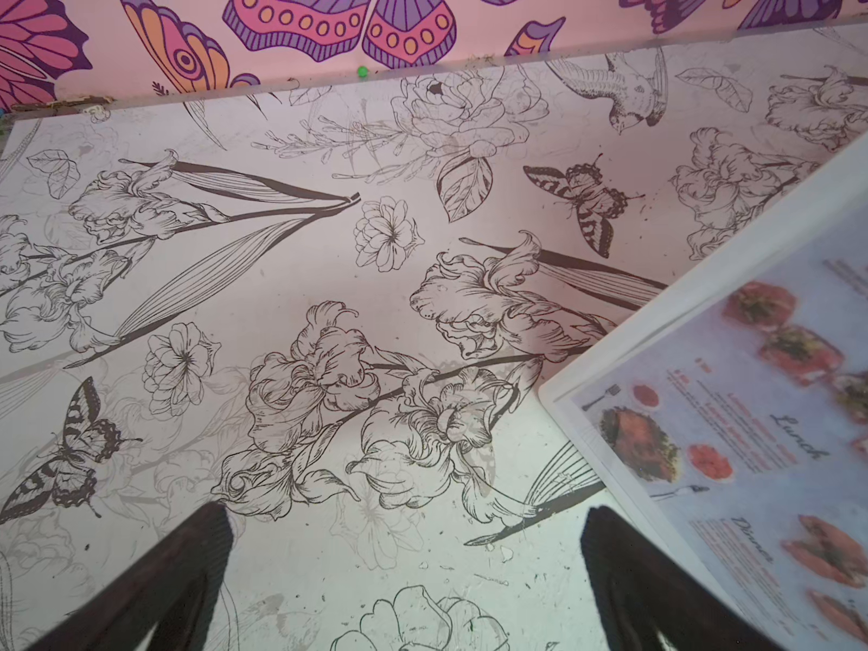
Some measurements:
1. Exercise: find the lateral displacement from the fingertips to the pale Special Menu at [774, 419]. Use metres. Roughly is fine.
0.13 m to the right.
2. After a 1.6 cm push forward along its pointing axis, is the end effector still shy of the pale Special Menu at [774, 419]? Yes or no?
Yes.
